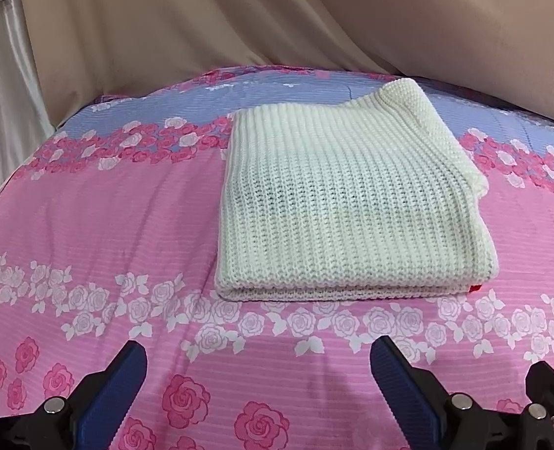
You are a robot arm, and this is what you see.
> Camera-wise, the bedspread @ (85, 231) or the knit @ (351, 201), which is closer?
That's the knit.
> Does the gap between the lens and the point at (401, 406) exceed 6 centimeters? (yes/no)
Yes
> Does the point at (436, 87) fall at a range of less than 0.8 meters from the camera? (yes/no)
Yes
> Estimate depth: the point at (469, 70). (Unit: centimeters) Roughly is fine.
Estimated at 46 centimeters.
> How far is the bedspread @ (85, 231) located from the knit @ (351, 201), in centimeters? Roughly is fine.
About 28 centimeters apart.
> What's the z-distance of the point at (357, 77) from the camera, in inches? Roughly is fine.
I'd estimate 22 inches.
